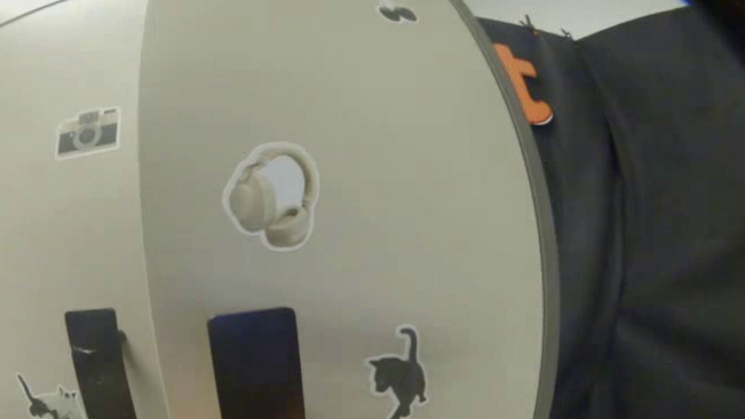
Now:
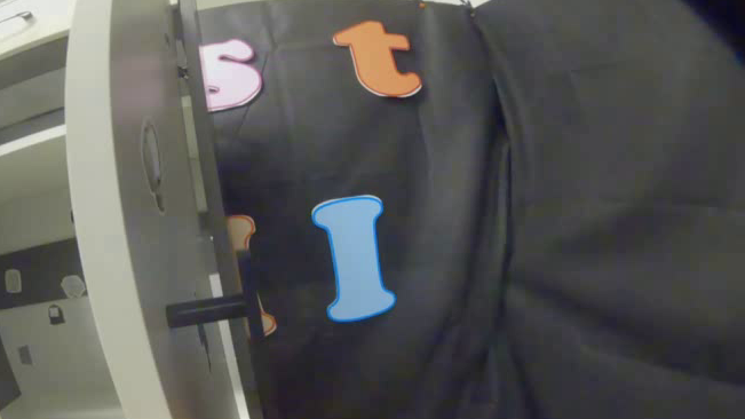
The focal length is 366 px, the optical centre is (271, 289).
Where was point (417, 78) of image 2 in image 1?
[547, 106]
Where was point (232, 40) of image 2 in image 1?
hidden
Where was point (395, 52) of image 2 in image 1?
[525, 78]
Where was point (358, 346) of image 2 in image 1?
hidden
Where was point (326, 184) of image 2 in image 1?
hidden
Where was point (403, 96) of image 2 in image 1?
[538, 124]
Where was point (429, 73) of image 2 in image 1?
[555, 103]
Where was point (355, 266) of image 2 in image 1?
hidden
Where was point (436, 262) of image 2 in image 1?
[570, 295]
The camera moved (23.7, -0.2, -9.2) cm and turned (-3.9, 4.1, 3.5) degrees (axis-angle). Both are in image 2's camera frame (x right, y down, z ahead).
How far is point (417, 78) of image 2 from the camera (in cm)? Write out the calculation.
In image 1: (547, 106)
Lens distortion: too large to triangulate
Depth by eye ≈ 67.0 cm
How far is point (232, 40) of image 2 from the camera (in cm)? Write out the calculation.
In image 1: hidden, so can't triangulate
Depth by eye ≈ 68.6 cm
